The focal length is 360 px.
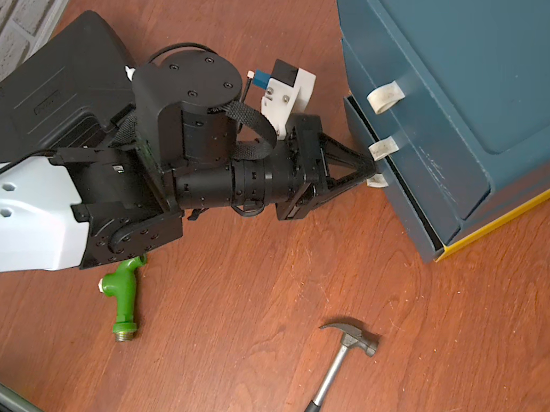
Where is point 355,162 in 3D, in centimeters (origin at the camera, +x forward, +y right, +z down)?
(36.7, 8.4, -4.1)

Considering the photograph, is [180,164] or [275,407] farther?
[275,407]

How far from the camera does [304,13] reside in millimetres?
520

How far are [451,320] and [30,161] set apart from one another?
38.3cm

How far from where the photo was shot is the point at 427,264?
1.228ft

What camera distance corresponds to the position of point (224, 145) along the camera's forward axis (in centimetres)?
28.2

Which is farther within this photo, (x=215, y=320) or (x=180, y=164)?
(x=215, y=320)

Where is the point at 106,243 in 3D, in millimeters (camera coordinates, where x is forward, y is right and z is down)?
(273, -120, 27)

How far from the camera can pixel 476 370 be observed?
0.331 metres

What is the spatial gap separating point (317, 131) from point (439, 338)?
0.234m

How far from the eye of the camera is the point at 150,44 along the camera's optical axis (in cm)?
58.1

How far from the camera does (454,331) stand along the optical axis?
34.8 cm

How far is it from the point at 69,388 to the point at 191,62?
1.366 ft

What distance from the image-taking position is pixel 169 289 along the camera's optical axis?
0.459 meters

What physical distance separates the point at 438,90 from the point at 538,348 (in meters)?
0.284

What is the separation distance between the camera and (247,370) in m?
0.402

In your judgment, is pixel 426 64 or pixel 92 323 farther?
pixel 92 323
